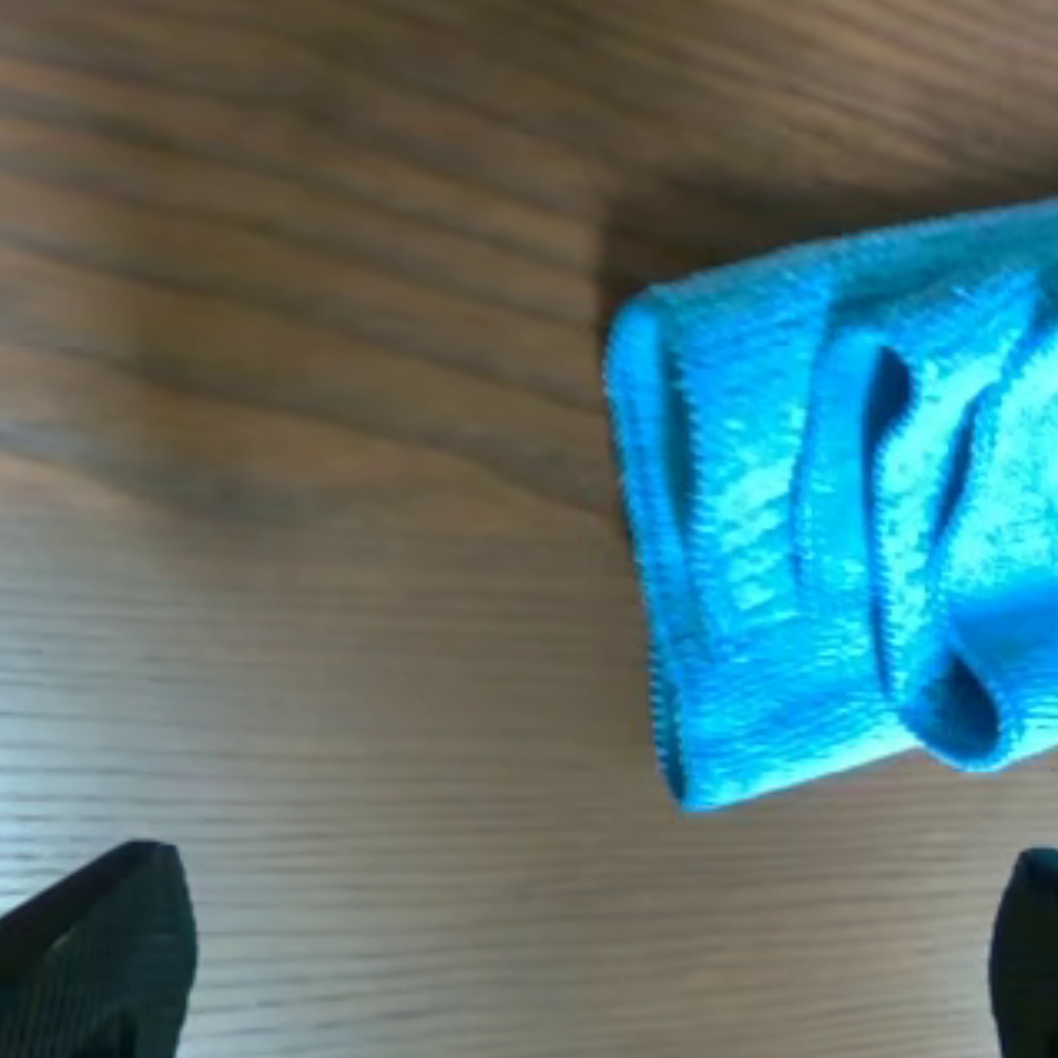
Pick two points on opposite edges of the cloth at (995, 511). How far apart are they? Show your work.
Physical size ~ 10.1 cm
Edge pixels: (954, 220), (1030, 754)
Size in the image = sqrt((1030 - 954)**2 + (754 - 220)**2) = 539 px
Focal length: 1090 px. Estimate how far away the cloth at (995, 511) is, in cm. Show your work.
Distance from the camera = focal length * physical size / size in the image = 1090 * 10.1 / 539 = 20.4 cm
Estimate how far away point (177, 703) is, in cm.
18.8
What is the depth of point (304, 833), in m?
0.200
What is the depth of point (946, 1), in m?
0.232
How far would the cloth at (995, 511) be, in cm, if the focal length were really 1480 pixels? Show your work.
Distance from the camera = focal length * physical size / size in the image = 1480 * 10.1 / 539 = 27.7 cm
